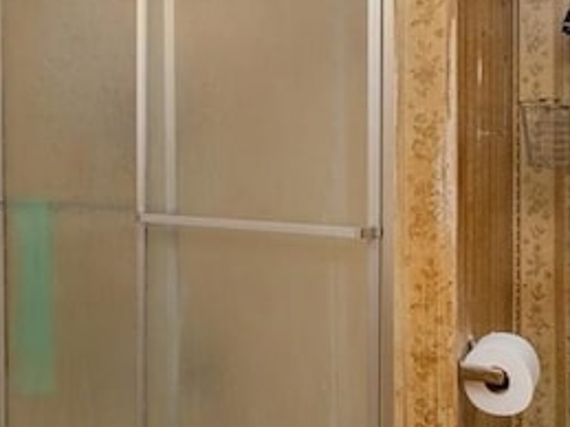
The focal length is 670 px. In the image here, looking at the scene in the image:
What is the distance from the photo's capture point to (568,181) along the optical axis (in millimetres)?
2108

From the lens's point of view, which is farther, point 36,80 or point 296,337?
point 36,80

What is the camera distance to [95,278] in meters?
1.79

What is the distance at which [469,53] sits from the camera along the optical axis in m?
1.31

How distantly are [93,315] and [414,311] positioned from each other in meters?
0.93

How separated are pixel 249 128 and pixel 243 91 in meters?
0.09

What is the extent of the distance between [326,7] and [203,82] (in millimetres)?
352

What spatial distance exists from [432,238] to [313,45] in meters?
0.51

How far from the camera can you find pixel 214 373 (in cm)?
165

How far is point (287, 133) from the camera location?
1.51m

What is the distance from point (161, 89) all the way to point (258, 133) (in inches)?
11.6

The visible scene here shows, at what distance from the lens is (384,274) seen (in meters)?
1.43

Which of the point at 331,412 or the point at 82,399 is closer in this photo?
the point at 331,412

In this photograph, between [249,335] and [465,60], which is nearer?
[465,60]

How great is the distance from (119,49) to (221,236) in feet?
1.85

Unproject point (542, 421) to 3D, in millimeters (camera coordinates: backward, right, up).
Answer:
(-2173, 767, -620)

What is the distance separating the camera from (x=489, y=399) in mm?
1264

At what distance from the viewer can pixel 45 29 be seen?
1799 mm

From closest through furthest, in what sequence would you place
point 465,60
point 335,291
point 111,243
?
point 465,60 → point 335,291 → point 111,243

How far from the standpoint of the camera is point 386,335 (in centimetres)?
144

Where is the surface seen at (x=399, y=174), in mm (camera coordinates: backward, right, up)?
(-1257, 206, 75)

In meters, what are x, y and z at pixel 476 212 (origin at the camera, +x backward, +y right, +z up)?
(-1.39, 0.38, 0.01)

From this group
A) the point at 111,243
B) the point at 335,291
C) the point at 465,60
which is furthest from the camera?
the point at 111,243
